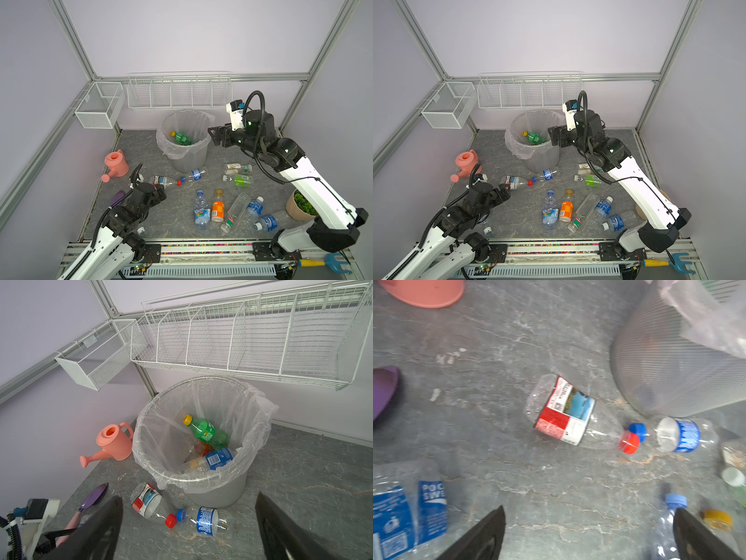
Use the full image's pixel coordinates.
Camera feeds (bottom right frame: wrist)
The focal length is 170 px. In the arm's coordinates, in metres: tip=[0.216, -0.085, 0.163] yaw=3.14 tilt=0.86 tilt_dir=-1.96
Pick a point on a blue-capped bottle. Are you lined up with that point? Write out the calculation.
Blue-capped bottle: pixel (678, 434)
Where the gripper would land if lowered vertically: (534, 498)
Gap right in the image ≈ 0.215 m
Gap up in the image ≈ 0.087 m
Image right, in the arm's axes = (cos(yaw), sin(yaw)) = (cos(3.14), sin(3.14)) = (-1.000, 0.002)
Image up, in the arm's axes = (-sin(yaw), cos(yaw)) = (-0.002, -1.000)
Move = gap right × image right + gap up × image up = 0.215 × (-1.000, 0.002) + 0.087 × (-0.002, -1.000) = (-0.215, -0.087) m
New position = tip + move = (0.216, -0.085) + (-0.215, -0.087) = (0.001, -0.172) m
Length of the move = √((-0.215)² + (-0.087)²) = 0.232 m
Lined up (within 0.02 m)? 0.232 ≥ 0.02, so no
